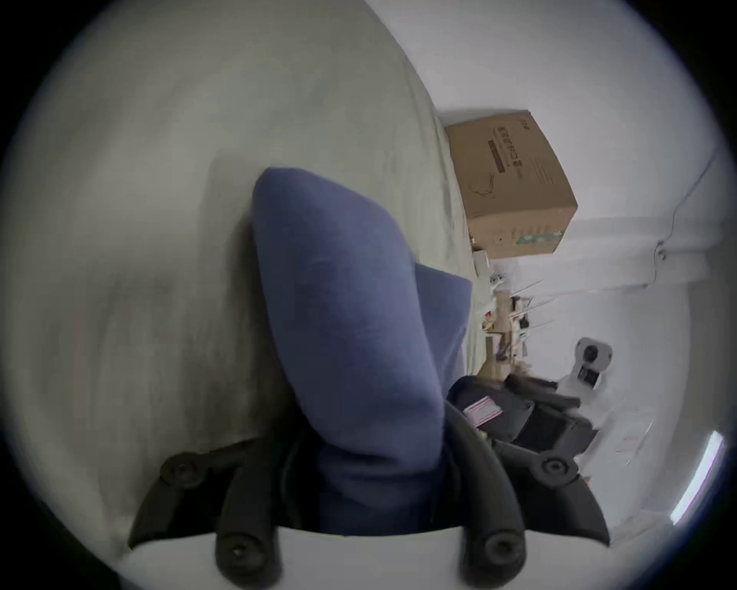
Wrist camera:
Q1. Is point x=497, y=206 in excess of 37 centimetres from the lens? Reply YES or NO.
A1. YES.

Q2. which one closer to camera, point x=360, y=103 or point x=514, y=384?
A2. Point x=514, y=384.

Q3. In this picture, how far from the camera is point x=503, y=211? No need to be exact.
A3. About 70 centimetres.

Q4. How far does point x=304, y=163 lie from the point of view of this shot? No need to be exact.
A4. About 10 centimetres.

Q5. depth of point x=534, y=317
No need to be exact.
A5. About 214 centimetres.

